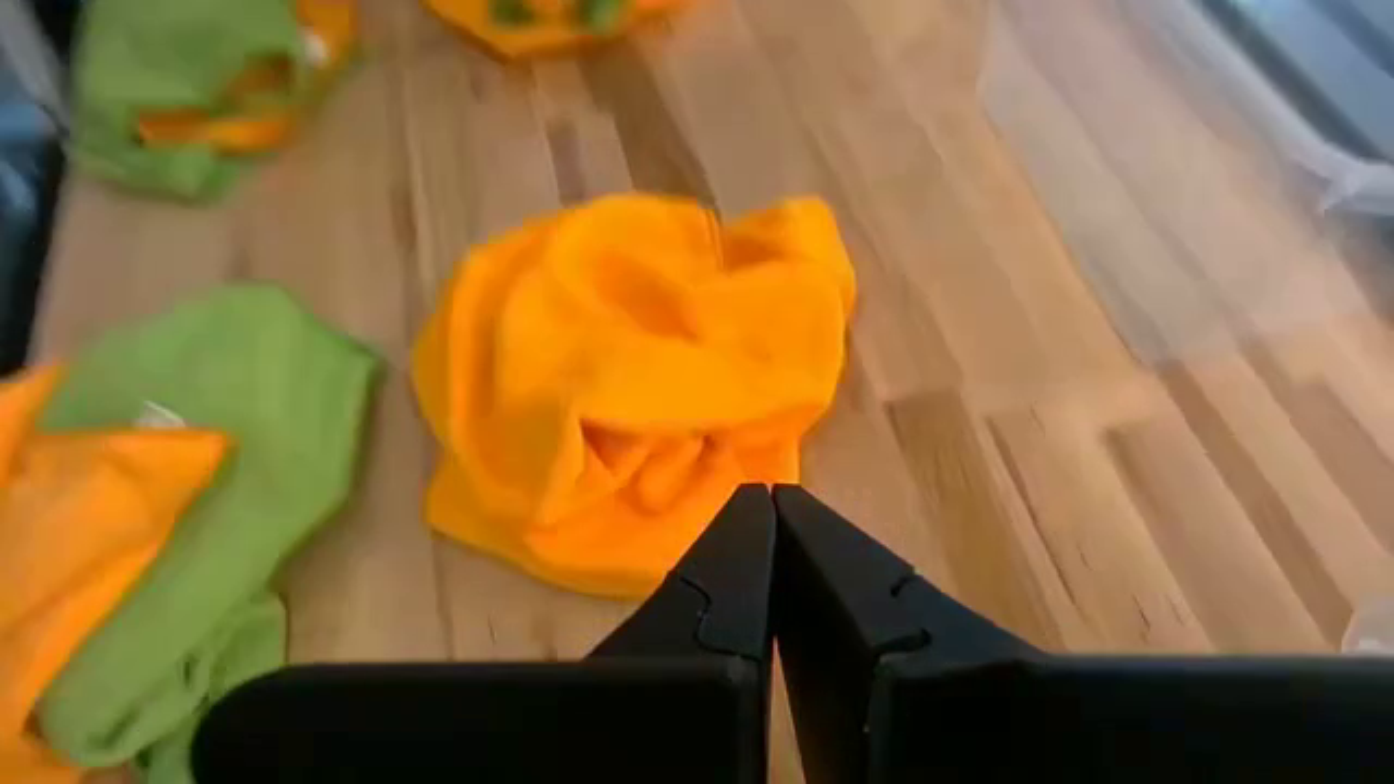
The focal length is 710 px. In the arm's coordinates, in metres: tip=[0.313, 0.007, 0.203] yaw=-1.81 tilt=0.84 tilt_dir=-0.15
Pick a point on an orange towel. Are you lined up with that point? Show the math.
Orange towel: at (626, 362)
Where the gripper would land if it went straight down: (783, 666)
Offset right in the image: about -0.060 m
Offset up in the image: about 0.111 m
Image right, in the arm's axes = (cos(yaw), sin(yaw)) = (cos(-1.81), sin(-1.81)) = (-0.237, -0.972)
Image up, in the arm's axes = (-sin(yaw), cos(yaw)) = (0.972, -0.237)
Move = offset right * image right + offset up * image up = -0.060 * (-0.237, -0.972) + 0.111 * (0.972, -0.237) = (0.122, 0.032) m
New position = tip + move = (0.313, 0.007) + (0.122, 0.032) = (0.435, 0.039) m
Length of the move = sqrt(0.122^2 + 0.032^2) = 0.126 m
Lined up (within 0.02 m)? 0.126 >= 0.02, so no
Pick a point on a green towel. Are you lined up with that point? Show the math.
Green towel: at (234, 362)
Where the gripper would land if it went straight down: (783, 666)
Offset right in the image: about -0.265 m
Offset up in the image: about 0.136 m
Image right, in the arm's axes = (cos(yaw), sin(yaw)) = (cos(-1.81), sin(-1.81)) = (-0.237, -0.972)
Image up, in the arm's axes = (-sin(yaw), cos(yaw)) = (0.972, -0.237)
Move = offset right * image right + offset up * image up = -0.265 * (-0.237, -0.972) + 0.136 * (0.972, -0.237) = (0.195, 0.225) m
New position = tip + move = (0.313, 0.007) + (0.195, 0.225) = (0.508, 0.232) m
Length of the move = sqrt(0.195^2 + 0.225^2) = 0.298 m
Lined up (within 0.02 m)? 0.298 >= 0.02, so no
